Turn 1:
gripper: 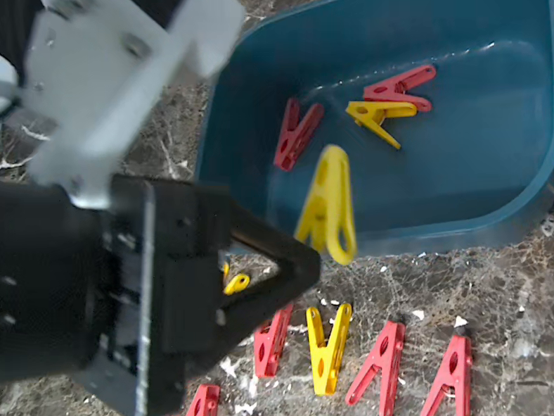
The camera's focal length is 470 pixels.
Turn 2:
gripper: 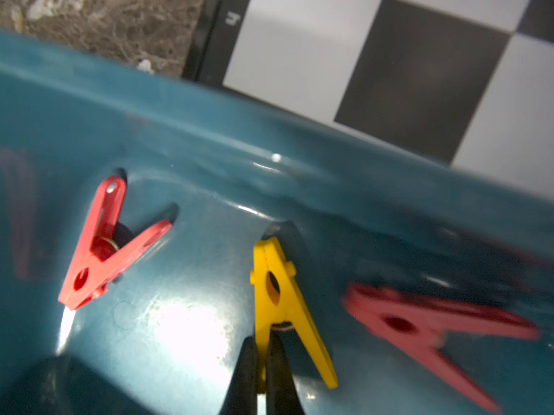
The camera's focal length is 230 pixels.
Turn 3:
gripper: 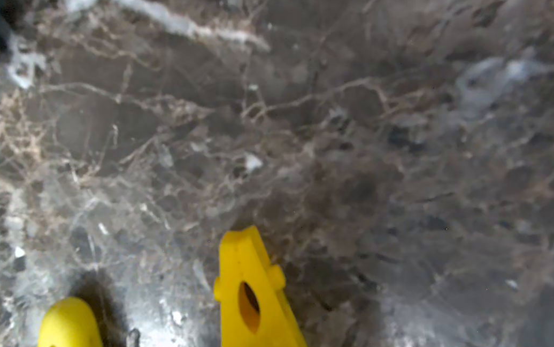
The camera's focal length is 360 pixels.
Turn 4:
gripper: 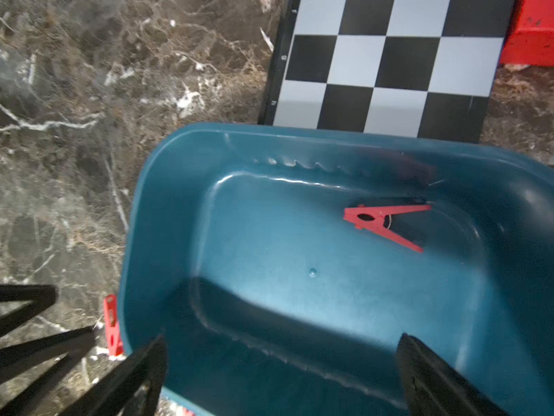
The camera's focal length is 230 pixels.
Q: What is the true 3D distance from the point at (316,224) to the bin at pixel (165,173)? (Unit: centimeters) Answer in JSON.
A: {"result_cm": 12.1}
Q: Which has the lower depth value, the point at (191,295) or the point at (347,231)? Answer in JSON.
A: {"result": "point at (347,231)"}
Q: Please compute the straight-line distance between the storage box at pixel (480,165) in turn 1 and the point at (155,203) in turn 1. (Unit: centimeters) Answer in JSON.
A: {"result_cm": 21.8}
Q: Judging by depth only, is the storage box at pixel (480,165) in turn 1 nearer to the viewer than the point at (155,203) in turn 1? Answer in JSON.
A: {"result": false}
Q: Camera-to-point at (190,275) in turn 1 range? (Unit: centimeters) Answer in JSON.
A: {"result_cm": 15.3}
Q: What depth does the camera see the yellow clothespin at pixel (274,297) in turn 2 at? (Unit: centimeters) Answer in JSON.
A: {"result_cm": 8.6}
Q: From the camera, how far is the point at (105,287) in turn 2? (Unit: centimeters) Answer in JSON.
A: {"result_cm": 9.8}
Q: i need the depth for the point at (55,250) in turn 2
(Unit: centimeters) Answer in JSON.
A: {"result_cm": 9.5}
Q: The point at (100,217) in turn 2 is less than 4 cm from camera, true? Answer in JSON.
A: {"result": false}
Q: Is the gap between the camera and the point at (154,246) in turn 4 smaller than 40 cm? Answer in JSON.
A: {"result": true}
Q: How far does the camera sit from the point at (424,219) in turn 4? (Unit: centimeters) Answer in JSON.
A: {"result_cm": 16.3}
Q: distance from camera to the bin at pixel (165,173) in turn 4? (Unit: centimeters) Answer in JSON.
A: {"result_cm": 17.6}
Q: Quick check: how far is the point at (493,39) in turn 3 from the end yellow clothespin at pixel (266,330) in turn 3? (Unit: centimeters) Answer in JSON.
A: {"result_cm": 7.9}
